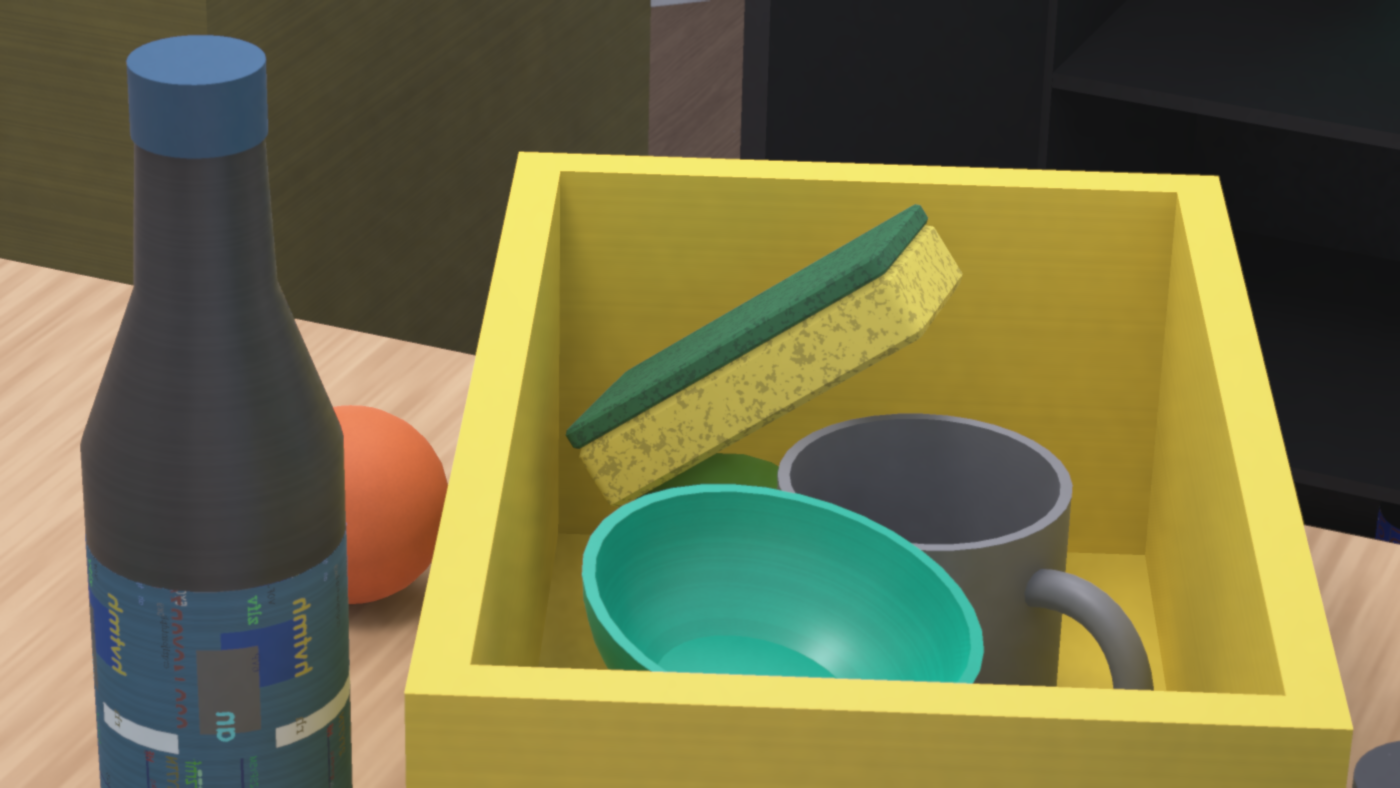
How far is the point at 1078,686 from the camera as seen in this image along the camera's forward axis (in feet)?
3.248

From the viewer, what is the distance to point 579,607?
102.3 centimetres

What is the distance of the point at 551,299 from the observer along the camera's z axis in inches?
39.08

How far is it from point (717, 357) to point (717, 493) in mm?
87

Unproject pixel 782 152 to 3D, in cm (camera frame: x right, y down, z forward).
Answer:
(3.8, -11.3, 166.3)

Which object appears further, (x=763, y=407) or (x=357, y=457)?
(x=357, y=457)

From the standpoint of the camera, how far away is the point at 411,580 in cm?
101.7

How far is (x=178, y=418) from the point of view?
78.8 cm

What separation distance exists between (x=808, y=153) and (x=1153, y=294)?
26.46 inches

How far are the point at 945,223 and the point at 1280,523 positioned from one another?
0.210 m

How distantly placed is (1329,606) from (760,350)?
0.694 ft

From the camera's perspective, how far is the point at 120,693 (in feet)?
2.695

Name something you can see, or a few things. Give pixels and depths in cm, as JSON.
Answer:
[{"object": "bowl", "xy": [771, 591], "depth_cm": 86.2}]

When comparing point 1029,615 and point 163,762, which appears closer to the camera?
point 163,762

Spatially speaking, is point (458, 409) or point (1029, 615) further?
point (458, 409)

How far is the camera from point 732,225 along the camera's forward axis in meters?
1.016

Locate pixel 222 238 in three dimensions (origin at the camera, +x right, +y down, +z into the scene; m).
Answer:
(-0.104, -0.034, 0.779)

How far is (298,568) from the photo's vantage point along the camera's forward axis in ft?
2.650
